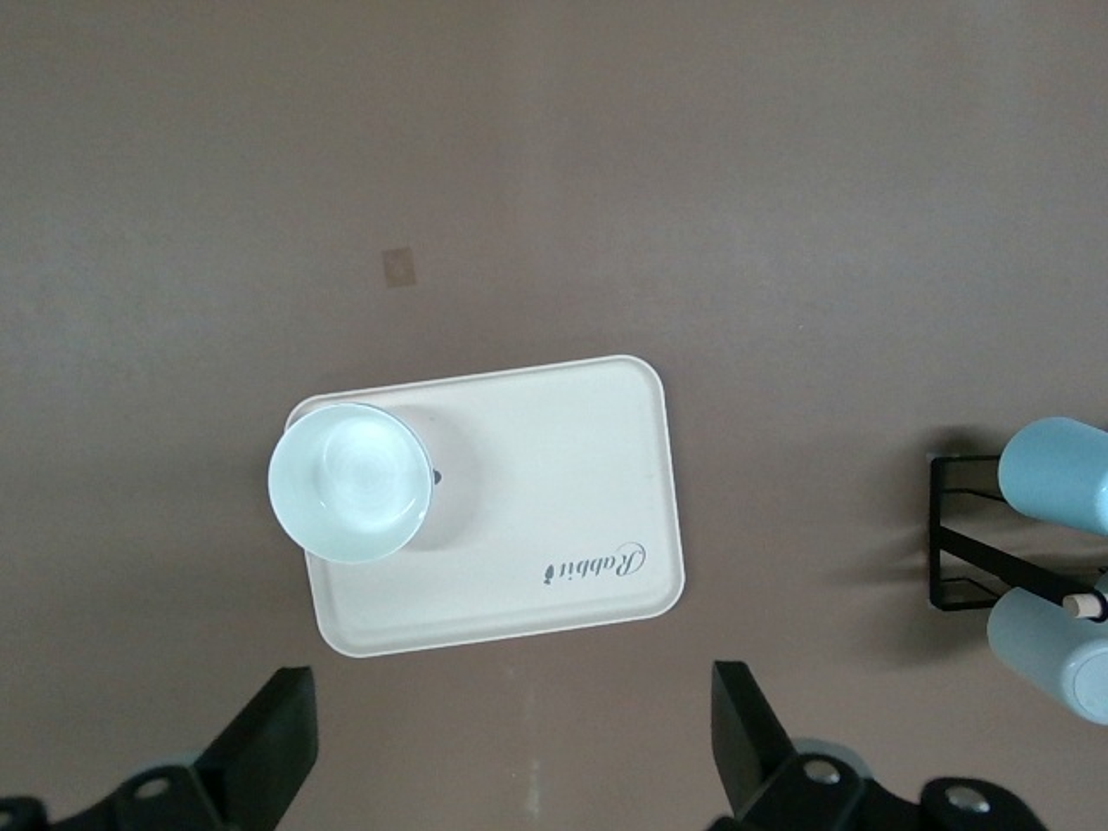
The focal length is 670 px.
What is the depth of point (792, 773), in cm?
10.6
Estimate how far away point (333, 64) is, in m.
0.519
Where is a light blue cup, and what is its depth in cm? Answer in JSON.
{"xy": [1056, 459], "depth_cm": 43.6}
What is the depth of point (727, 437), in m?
0.556
